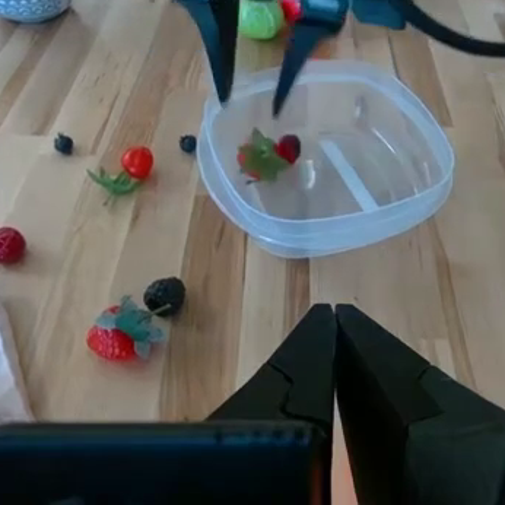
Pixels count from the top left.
Q: To point the jaws dead-on at the small red strawberry near (x=289, y=145), how much should they move horizontally and vertically in the gripper's own frame in cm?
A: Left: 1.8 cm and up: 0.3 cm.
Q: What's the approach distance from the fingertips to the small red strawberry near (x=289, y=145) in cm?
A: 28.4 cm.
